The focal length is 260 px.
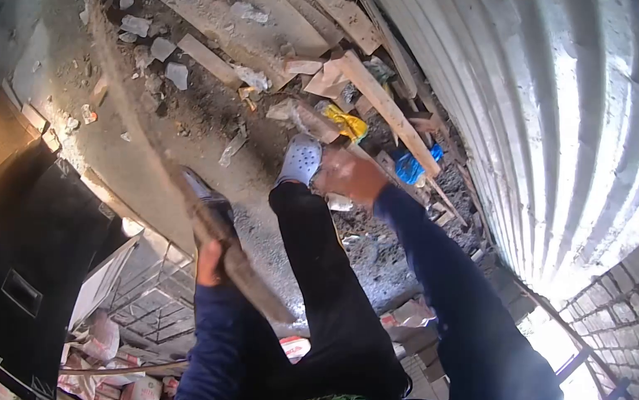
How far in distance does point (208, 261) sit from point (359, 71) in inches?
23.92

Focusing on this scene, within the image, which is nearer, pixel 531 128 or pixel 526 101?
pixel 526 101

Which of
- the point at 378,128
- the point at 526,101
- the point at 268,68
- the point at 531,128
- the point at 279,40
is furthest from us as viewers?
the point at 378,128

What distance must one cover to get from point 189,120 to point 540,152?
91.9 centimetres

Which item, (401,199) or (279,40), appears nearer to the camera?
(401,199)

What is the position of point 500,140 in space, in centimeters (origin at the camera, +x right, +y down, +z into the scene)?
(44.0, -14.1, 49.4)

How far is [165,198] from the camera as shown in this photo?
0.866 m

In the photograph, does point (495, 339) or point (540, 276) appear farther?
point (540, 276)

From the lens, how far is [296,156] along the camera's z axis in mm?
818

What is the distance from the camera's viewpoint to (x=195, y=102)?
693mm

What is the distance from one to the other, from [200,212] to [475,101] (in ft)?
2.037

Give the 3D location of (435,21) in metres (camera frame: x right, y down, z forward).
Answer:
(0.224, -0.336, 0.359)

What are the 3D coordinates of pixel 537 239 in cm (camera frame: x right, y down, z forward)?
(74.8, 14.0, 63.0)

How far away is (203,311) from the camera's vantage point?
1.190 ft

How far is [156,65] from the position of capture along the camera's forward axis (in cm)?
57.9

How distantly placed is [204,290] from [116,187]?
0.738 meters

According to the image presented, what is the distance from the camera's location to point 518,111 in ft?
0.990

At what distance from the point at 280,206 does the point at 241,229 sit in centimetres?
35.0

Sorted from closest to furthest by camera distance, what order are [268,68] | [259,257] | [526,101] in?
[526,101] < [268,68] < [259,257]

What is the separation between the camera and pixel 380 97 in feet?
2.340

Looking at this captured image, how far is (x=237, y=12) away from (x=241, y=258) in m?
0.621

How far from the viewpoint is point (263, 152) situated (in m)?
0.861

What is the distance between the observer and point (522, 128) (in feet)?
1.062
